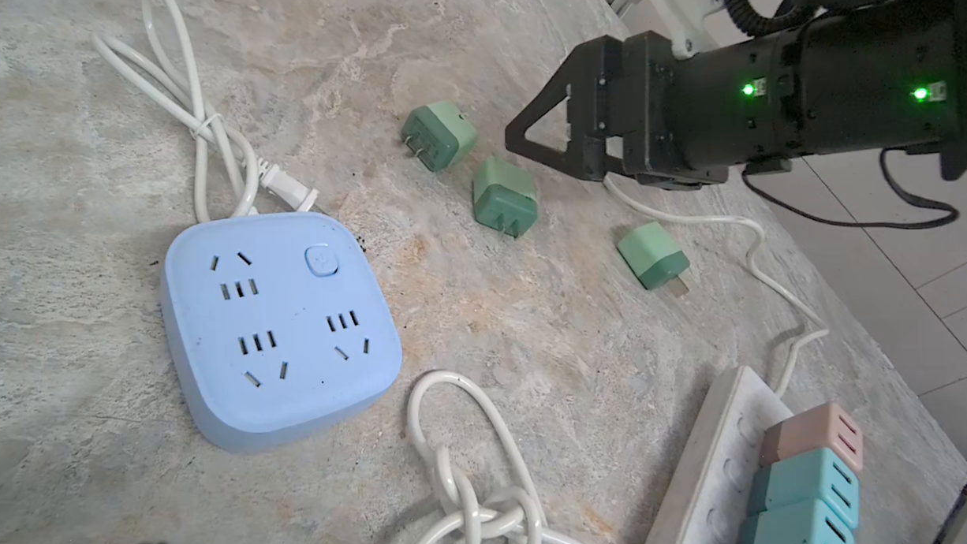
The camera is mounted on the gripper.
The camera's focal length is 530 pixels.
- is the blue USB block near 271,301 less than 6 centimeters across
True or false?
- false
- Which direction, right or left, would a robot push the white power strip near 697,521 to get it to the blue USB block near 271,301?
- left
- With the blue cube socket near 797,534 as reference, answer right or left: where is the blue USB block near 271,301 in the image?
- left
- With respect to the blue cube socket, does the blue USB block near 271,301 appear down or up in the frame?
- up
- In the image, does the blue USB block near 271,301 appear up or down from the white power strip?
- up
